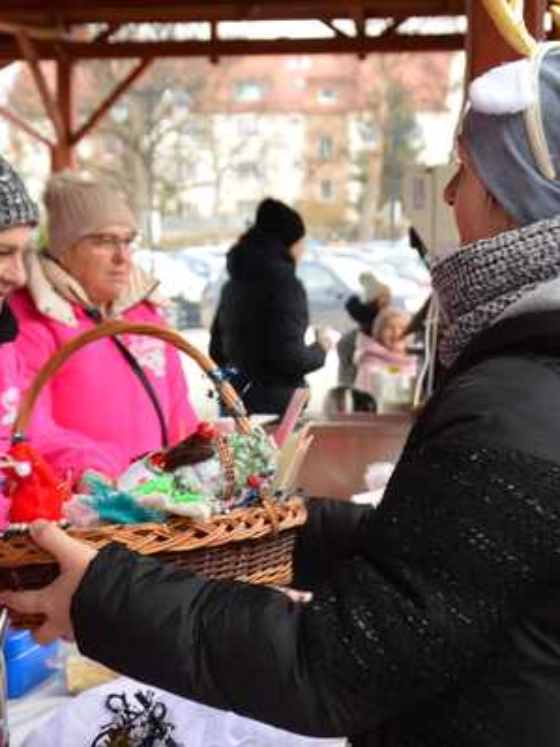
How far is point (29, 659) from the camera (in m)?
2.37
